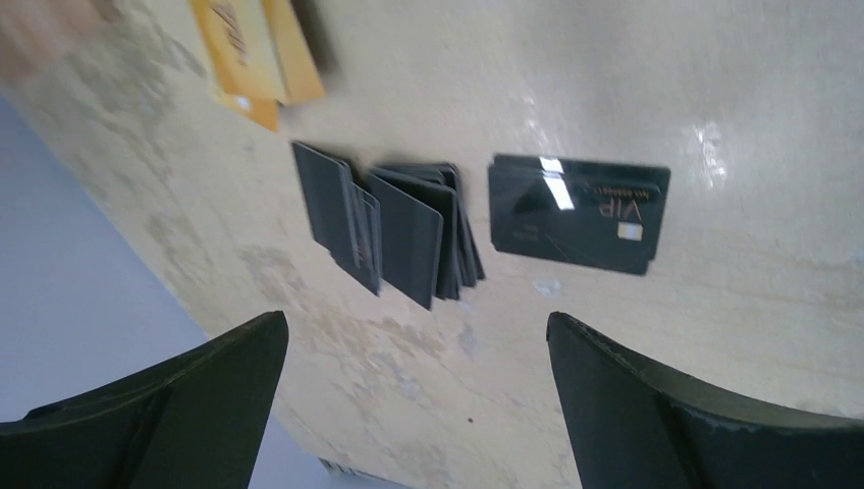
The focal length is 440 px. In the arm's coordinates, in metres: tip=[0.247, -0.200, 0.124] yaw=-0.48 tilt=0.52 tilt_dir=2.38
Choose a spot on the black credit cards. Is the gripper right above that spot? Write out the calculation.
Black credit cards: at (580, 213)
Spot straight below the gripper: (529, 169)
Offset right in the image ~ 0.031 m
Offset up in the image ~ -0.016 m
Image right, in the arm's axes = (cos(yaw), sin(yaw)) = (cos(-0.48), sin(-0.48)) = (0.887, -0.462)
Image up, in the arm's axes = (-sin(yaw), cos(yaw)) = (0.462, 0.887)
Move = offset right * image right + offset up * image up = 0.031 * (0.887, -0.462) + (-0.016) * (0.462, 0.887) = (0.020, -0.029) m
New position = tip + move = (0.247, -0.200) + (0.020, -0.029) = (0.267, -0.229) m
Length of the move = sqrt(0.020**2 + (-0.029)**2) = 0.035 m
Lined up (within 0.02 m)? 0.035 >= 0.02, so no
